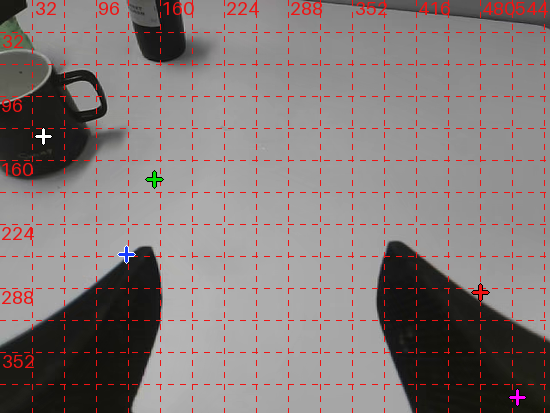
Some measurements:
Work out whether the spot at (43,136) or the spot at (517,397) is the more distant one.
The spot at (43,136)
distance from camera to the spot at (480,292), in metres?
0.339 metres
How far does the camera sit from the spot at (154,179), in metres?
0.409 metres
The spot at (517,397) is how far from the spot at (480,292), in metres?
0.311 metres
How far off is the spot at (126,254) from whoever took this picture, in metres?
0.356 metres
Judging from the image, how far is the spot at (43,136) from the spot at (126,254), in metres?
0.131 metres
